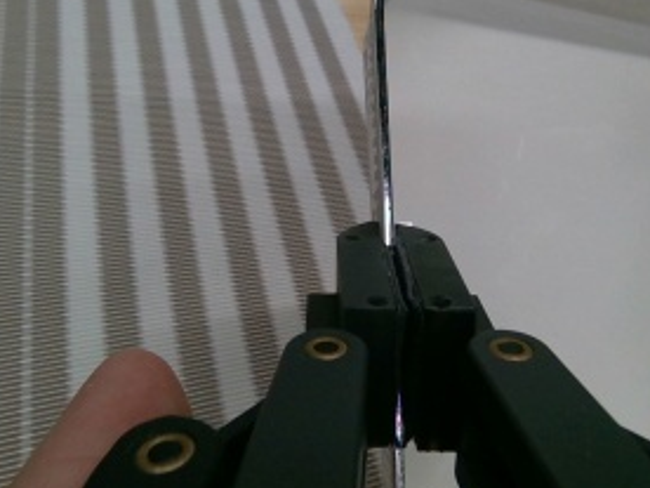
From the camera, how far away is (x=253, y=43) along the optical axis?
10.56 inches

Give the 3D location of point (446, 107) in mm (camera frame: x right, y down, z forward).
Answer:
(35, -39, 144)

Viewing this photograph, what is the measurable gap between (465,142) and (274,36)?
0.556 feet

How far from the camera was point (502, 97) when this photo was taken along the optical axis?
15.3 centimetres

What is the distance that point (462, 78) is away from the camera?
0.488 feet

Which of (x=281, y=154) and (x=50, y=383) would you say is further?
(x=281, y=154)

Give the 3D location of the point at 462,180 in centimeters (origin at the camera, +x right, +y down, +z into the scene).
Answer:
(3.8, -1.8, 14.0)

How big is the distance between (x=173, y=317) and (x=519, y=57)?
145mm

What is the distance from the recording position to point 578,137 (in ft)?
0.521

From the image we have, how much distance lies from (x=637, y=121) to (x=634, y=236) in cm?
3.9

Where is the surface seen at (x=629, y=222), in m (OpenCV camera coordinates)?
(0.097, -0.007, 0.159)

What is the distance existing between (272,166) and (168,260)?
6.4cm

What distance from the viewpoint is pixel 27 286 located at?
7.02 inches

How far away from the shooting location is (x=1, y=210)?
191 millimetres

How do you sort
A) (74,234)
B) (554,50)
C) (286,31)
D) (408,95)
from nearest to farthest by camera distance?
(408,95) → (554,50) → (74,234) → (286,31)

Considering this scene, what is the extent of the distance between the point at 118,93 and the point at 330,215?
0.111 metres

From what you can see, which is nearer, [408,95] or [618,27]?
[408,95]

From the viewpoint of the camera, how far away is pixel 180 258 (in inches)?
7.70

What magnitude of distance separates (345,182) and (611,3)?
121mm

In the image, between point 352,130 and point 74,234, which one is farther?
point 352,130

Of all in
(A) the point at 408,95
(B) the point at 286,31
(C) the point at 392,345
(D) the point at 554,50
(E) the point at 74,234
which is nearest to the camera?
(C) the point at 392,345

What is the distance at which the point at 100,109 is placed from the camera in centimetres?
22.5

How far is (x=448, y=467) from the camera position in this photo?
0.111 metres
